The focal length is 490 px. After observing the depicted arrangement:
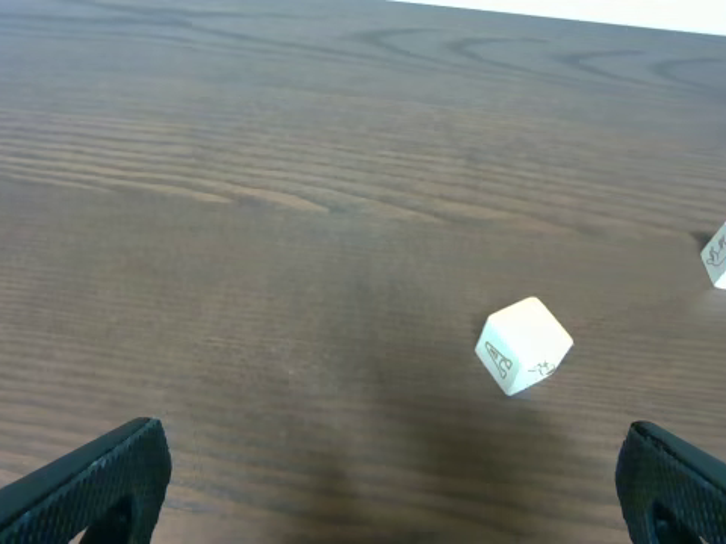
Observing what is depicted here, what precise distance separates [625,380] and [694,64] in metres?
0.408

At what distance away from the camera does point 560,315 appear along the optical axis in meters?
0.267

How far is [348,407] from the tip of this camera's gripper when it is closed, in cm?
13.6

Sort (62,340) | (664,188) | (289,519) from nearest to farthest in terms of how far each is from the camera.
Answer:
(289,519)
(62,340)
(664,188)

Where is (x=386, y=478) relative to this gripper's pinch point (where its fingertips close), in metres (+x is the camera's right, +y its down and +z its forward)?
(0.006, 0.054, 0.112)

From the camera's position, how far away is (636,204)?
33.1 centimetres

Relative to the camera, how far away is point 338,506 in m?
0.199

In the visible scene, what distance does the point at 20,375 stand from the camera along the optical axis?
0.762ft

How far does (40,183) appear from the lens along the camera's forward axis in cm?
31.7

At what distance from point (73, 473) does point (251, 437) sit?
0.496 ft

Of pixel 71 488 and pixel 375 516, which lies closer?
pixel 71 488

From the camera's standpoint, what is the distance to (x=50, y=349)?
0.241 metres

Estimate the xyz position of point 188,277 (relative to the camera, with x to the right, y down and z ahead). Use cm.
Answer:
(-9.5, 0.3, 27.3)

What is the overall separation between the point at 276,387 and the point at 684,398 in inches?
7.94

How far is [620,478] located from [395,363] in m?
0.155

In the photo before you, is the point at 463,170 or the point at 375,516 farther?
the point at 463,170

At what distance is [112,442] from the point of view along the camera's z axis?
0.082 m

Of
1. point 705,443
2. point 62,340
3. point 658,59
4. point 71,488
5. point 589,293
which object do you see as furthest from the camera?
point 658,59

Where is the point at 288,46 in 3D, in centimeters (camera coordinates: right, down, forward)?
(-6.8, -20.7, 45.2)

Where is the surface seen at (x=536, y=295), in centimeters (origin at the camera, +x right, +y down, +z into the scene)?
(9.9, 1.3, 27.5)

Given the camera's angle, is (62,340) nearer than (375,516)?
No

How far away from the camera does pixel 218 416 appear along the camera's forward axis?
223mm

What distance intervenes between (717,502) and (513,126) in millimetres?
361

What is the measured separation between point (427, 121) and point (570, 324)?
0.200m

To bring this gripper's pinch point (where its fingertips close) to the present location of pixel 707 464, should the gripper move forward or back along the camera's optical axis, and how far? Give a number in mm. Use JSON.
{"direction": "back", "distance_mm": 24}

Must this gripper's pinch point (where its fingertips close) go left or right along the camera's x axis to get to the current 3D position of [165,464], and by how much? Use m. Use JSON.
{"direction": "left", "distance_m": 0.044}

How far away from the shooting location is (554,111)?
0.403 meters
